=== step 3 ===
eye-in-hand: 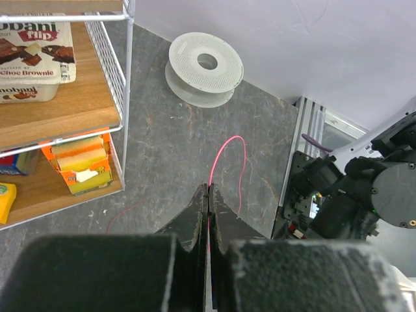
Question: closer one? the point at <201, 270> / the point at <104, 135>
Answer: the point at <201, 270>

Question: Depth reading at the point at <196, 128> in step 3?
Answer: The camera is 0.637 meters from the point at <196, 128> in step 3.

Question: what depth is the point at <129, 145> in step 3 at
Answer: I'd say 0.566 meters.

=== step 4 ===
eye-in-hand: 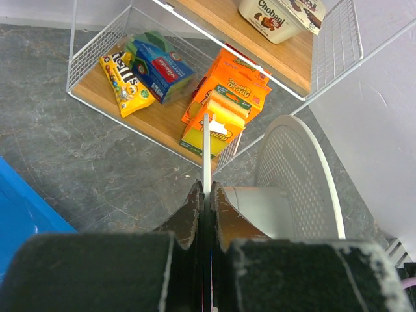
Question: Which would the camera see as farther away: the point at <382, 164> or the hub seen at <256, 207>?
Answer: The point at <382, 164> is further away.

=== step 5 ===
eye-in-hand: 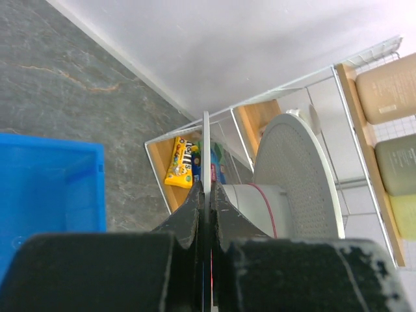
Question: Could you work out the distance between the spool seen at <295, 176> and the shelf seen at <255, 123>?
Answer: About 0.308 meters.

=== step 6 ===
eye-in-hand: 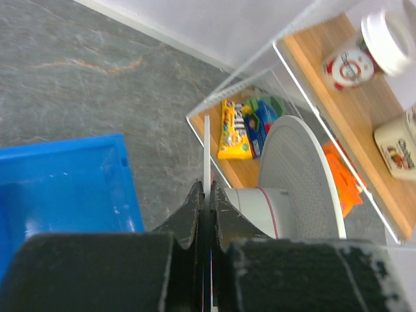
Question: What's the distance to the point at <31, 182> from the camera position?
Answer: Its depth is about 0.342 meters.

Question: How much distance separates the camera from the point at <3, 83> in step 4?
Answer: Roughly 0.392 meters.

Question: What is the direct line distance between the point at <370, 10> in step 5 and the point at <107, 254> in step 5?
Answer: ~0.587 meters

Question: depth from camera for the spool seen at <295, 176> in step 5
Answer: I'd say 0.167 meters.

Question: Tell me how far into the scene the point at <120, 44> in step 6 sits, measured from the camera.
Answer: Around 0.468 meters.

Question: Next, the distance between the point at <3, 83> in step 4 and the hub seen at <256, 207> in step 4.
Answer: Approximately 0.440 meters.

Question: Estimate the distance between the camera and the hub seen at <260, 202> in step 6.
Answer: 0.180 meters or so.

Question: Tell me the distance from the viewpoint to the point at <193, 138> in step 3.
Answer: Close to 0.623 meters.

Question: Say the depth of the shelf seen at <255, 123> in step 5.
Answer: It's about 0.465 meters away.

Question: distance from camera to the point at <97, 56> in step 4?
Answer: The camera is 0.465 meters from the point at <97, 56> in step 4.

